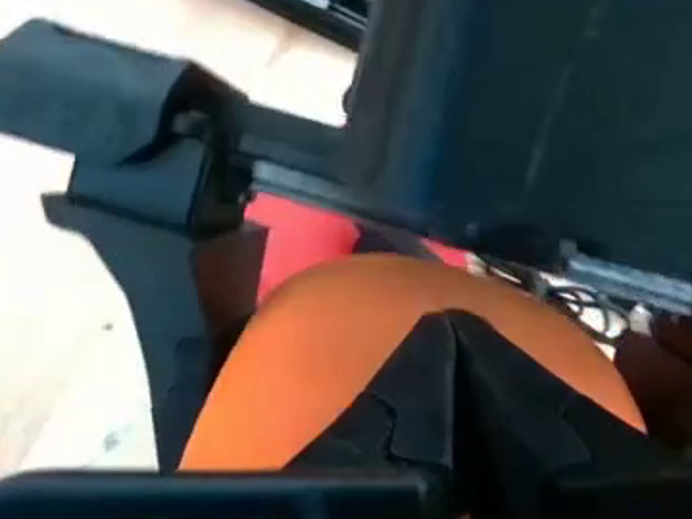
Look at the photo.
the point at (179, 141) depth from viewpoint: 4.1 inches
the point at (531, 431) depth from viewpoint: 2.6 inches
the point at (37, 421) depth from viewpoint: 8.7 inches
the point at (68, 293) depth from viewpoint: 9.9 inches
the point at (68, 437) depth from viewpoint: 8.7 inches
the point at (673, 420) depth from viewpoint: 4.4 inches
